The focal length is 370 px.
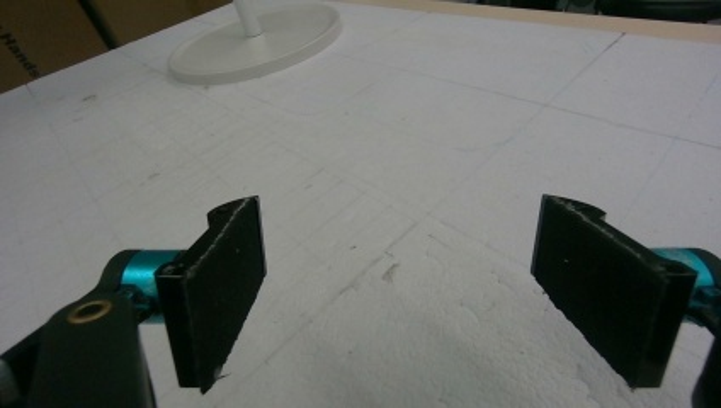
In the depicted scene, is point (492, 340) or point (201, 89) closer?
point (492, 340)

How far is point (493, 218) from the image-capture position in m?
0.179

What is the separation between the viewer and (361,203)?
0.205 metres

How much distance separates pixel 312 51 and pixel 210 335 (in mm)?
363

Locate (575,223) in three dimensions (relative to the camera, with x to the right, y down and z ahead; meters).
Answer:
(0.050, 0.005, 0.085)

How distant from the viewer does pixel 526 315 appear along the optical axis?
140mm

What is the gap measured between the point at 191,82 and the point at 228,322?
1.226ft

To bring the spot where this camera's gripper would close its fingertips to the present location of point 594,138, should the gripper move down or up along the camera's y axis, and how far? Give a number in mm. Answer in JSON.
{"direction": "up", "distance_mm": 43}

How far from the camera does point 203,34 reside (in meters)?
0.490

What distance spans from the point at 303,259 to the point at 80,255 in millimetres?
142

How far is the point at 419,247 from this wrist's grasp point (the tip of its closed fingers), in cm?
6.7

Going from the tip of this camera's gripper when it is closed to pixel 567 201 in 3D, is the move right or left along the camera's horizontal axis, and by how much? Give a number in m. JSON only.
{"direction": "right", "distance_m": 0.042}

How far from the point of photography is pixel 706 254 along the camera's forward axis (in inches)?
2.91

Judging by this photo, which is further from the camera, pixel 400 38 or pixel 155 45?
pixel 155 45

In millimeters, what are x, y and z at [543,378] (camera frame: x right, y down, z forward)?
(62, 59, 123)

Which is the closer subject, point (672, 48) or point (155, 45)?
point (672, 48)

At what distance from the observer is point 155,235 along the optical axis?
0.715 feet

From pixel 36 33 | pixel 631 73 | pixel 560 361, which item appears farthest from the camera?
pixel 36 33

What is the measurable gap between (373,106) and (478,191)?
4.87 inches

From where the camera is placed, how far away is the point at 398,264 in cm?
17.0

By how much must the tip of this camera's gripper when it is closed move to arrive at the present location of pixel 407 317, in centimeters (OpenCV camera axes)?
(1.0, 3.9, 3.7)

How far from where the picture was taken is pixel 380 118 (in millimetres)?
268

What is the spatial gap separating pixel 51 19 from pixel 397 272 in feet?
5.623

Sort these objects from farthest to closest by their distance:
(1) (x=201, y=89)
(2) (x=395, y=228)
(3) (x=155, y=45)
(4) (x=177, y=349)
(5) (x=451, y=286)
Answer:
(3) (x=155, y=45)
(1) (x=201, y=89)
(2) (x=395, y=228)
(5) (x=451, y=286)
(4) (x=177, y=349)

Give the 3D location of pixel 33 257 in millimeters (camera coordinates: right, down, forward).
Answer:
(-199, 33, 224)

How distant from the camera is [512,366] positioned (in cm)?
12.8

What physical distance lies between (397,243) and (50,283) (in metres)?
0.193
